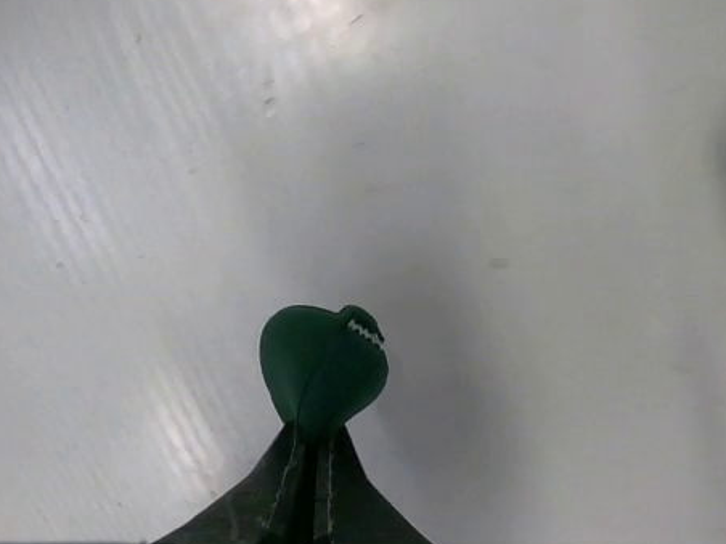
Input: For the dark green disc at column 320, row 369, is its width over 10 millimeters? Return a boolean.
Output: True
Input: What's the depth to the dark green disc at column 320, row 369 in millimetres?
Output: Around 126 millimeters
